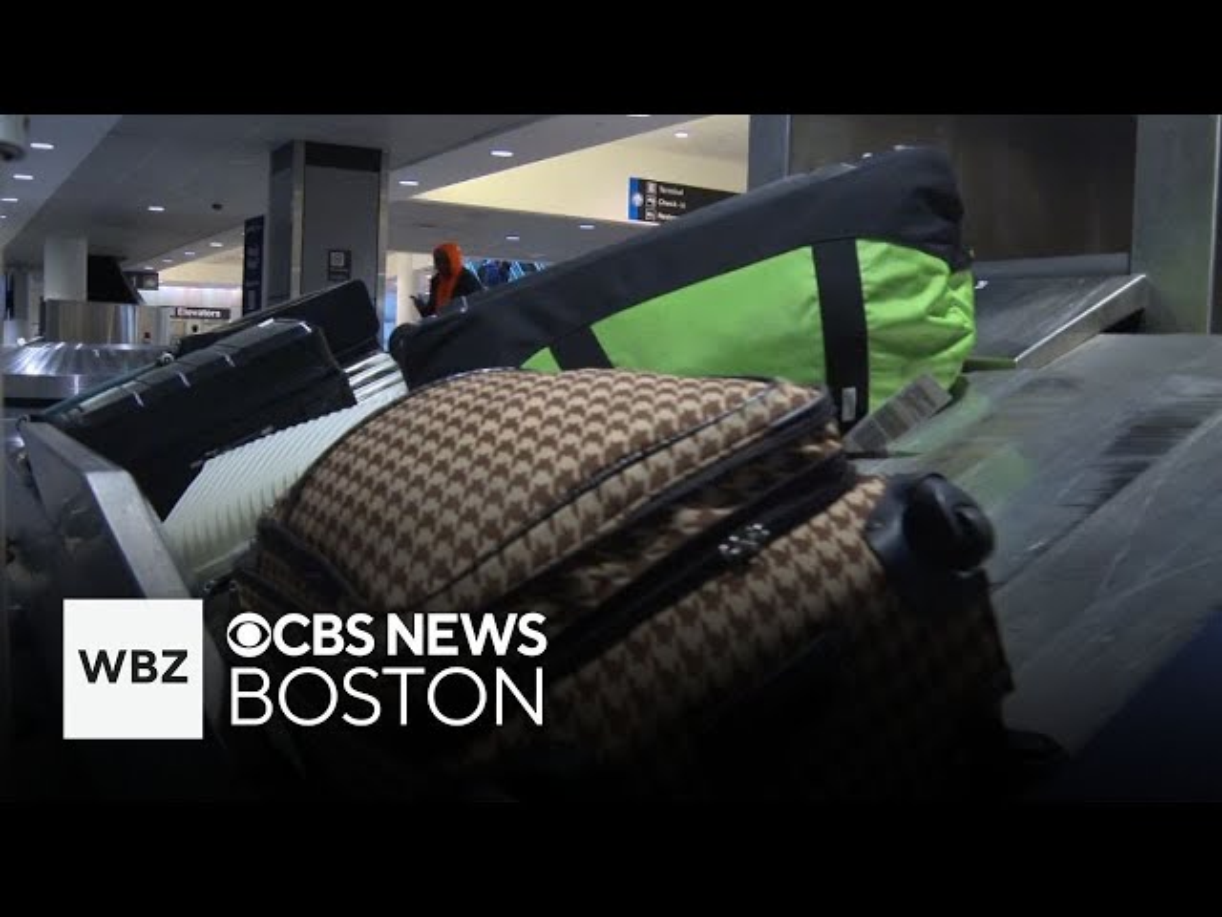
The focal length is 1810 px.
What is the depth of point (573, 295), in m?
2.334
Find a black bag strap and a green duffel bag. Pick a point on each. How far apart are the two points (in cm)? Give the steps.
Black bag strap: pixel (842, 327), depth ≈ 228.8 cm
Green duffel bag: pixel (745, 291), depth ≈ 230.0 cm
Difference in the image plane ≈ 13.1 cm
Depth difference = 230.0 − 228.8 = 1.2 cm
Distance = √(difference in the image plane² + depth difference²) = √(13.1² + 1.2²) = 13.2 cm
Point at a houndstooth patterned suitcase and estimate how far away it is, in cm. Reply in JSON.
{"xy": [661, 581], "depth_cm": 147.0}
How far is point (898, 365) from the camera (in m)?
2.360
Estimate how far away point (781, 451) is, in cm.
150.5
